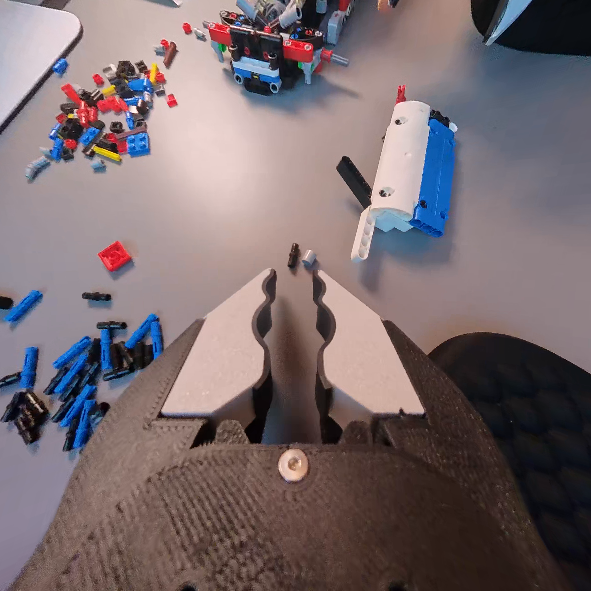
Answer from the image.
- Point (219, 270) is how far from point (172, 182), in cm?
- Straight line: 8.4 cm.
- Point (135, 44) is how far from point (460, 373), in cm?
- Straight line: 37.8 cm.
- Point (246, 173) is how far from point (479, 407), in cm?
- Straight line: 20.7 cm.
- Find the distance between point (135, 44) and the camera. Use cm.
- It's roughly 23.3 cm from the lens.
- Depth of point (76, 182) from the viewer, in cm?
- Roughly 19.2 cm.
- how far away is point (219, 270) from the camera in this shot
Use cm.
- About 16.8 cm.
